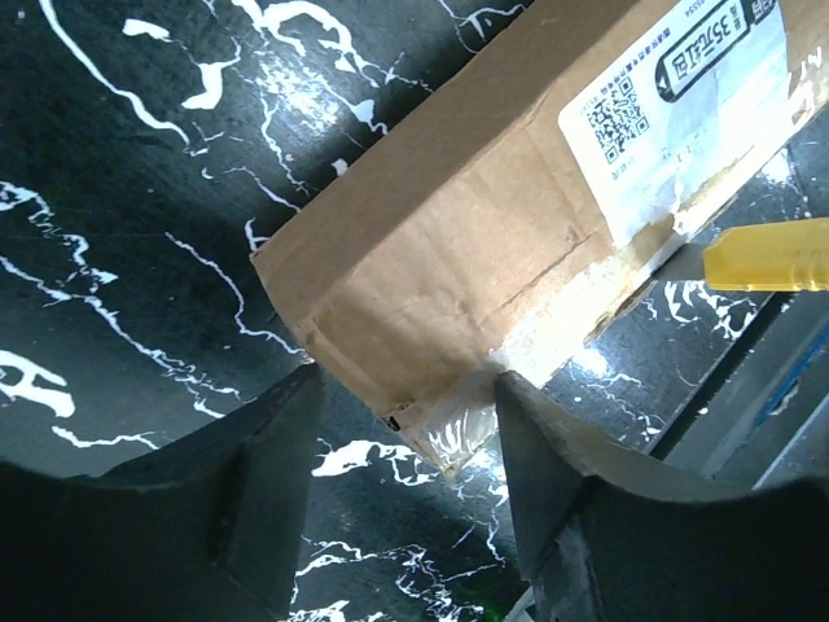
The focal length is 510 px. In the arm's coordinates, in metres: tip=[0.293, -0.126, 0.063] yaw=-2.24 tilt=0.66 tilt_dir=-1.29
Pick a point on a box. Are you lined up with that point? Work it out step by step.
Box: at (499, 226)
Spot straight below the gripper: (409, 381)
Offset right in the image ≈ 0.018 m
Offset up in the image ≈ 0.046 m
Image right, in the arm's axes = (cos(yaw), sin(yaw)) = (cos(-2.24), sin(-2.24)) = (-0.620, -0.784)
Image up, in the arm's axes = (-sin(yaw), cos(yaw)) = (0.784, -0.620)
Move = offset right × image right + offset up × image up = 0.018 × (-0.620, -0.784) + 0.046 × (0.784, -0.620) = (0.025, -0.043) m
New position = tip + move = (0.293, -0.126) + (0.025, -0.043) = (0.318, -0.169) m
Distance to move = √(0.025² + (-0.043)²) = 0.050 m
Lined up (within 0.02 m)? 0.050 ≥ 0.02, so no
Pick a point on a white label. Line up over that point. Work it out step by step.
White label: at (680, 106)
Spot straight below the gripper: (409, 381)
Offset right in the image ≈ 0.072 m
Offset up in the image ≈ 0.077 m
Image right, in the arm's axes = (cos(yaw), sin(yaw)) = (cos(-2.24), sin(-2.24)) = (-0.620, -0.784)
Image up, in the arm's axes = (-sin(yaw), cos(yaw)) = (0.784, -0.620)
Move = offset right × image right + offset up × image up = 0.072 × (-0.620, -0.784) + 0.077 × (0.784, -0.620) = (0.016, -0.104) m
New position = tip + move = (0.293, -0.126) + (0.016, -0.104) = (0.309, -0.230) m
Distance to move = √(0.016² + (-0.104)²) = 0.105 m
Lined up to begin with (within 0.02 m)? 0.105 ≥ 0.02, so no
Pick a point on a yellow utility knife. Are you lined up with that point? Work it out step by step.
Yellow utility knife: at (779, 255)
Spot straight below the gripper: (409, 381)
Offset right in the image ≈ 0.083 m
Offset up in the image ≈ 0.040 m
Image right, in the arm's axes = (cos(yaw), sin(yaw)) = (cos(-2.24), sin(-2.24)) = (-0.620, -0.784)
Image up, in the arm's axes = (-sin(yaw), cos(yaw)) = (0.784, -0.620)
Move = offset right × image right + offset up × image up = 0.083 × (-0.620, -0.784) + 0.040 × (0.784, -0.620) = (-0.020, -0.090) m
New position = tip + move = (0.293, -0.126) + (-0.020, -0.090) = (0.273, -0.216) m
Distance to move = √((-0.020)² + (-0.090)²) = 0.092 m
Lined up (within 0.02 m)? 0.092 ≥ 0.02, so no
